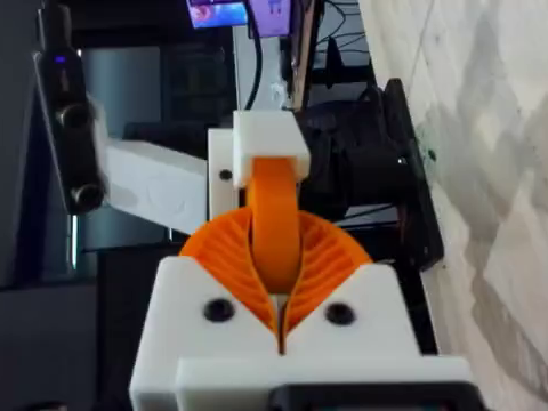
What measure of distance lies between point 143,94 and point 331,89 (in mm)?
1454

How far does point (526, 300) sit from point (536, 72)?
144 mm

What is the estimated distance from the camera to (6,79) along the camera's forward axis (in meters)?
1.78

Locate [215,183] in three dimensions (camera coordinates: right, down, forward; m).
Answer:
(-0.036, -0.014, 0.258)

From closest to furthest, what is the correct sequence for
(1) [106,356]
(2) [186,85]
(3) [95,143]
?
(3) [95,143] < (1) [106,356] < (2) [186,85]

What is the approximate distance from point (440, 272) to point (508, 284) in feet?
0.37

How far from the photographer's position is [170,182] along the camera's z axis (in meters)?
0.29

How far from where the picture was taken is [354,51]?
1.35 m

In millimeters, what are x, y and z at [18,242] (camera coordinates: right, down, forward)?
(-1007, 146, 1645)

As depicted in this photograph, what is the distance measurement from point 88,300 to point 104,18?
131.7 centimetres

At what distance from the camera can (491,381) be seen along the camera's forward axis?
0.33 meters

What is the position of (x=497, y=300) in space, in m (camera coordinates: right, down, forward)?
(0.165, 0.070, 0.309)

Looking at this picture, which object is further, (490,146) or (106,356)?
(106,356)

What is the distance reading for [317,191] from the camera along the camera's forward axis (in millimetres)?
385

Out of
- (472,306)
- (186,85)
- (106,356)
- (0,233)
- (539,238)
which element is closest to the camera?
(539,238)

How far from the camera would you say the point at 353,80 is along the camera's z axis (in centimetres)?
134.6

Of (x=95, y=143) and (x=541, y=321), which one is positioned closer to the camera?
(x=541, y=321)

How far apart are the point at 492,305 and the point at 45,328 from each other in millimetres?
1251

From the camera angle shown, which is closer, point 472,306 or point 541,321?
point 541,321

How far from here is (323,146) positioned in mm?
387

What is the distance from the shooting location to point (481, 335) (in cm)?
33.8

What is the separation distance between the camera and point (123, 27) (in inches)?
75.35

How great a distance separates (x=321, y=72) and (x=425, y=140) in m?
1.01
